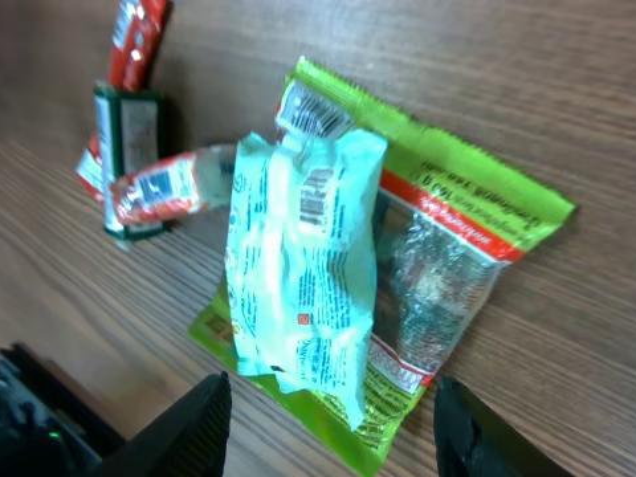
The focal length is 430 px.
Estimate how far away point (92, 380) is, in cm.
40.6
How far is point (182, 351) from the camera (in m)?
0.323
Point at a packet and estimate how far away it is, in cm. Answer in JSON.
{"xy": [465, 213], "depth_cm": 17.4}
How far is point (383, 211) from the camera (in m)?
0.192
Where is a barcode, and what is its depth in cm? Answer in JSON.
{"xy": [310, 114], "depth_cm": 20.1}
